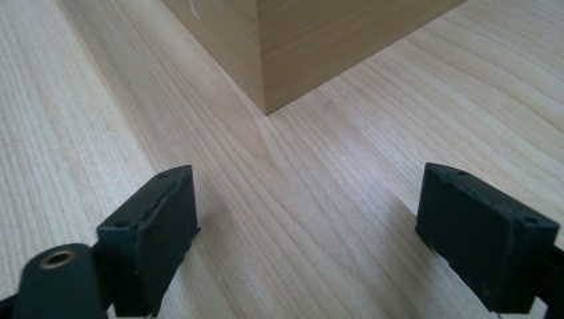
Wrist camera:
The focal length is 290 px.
Identify whichever of the surface at (415, 213) and the surface at (176, 198) lies farther from the camera.
Answer: surface at (415, 213)
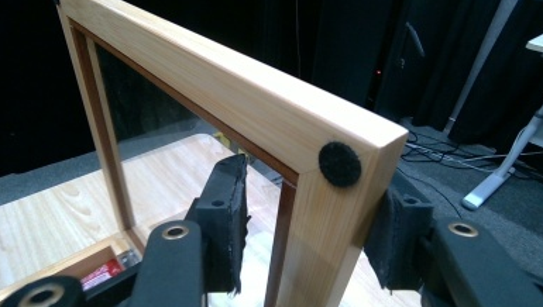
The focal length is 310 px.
Identify whichever of the surface at (158, 4) and the surface at (339, 95) lies farther from the camera.
Answer: surface at (339, 95)
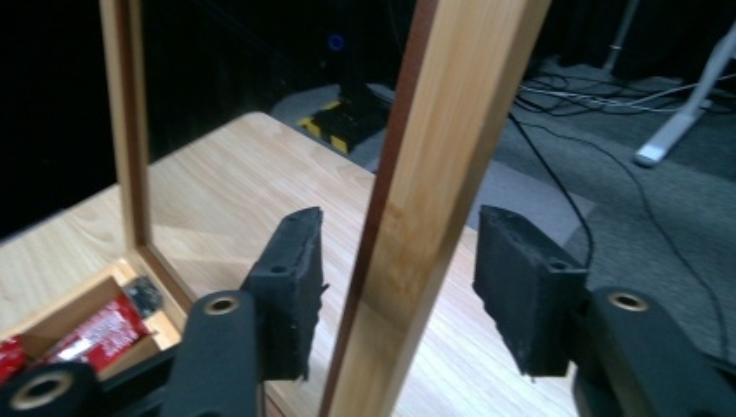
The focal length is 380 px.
Identify whichever of the surface at (663, 292) and the surface at (478, 87) lies farther from the camera.
Answer: surface at (663, 292)
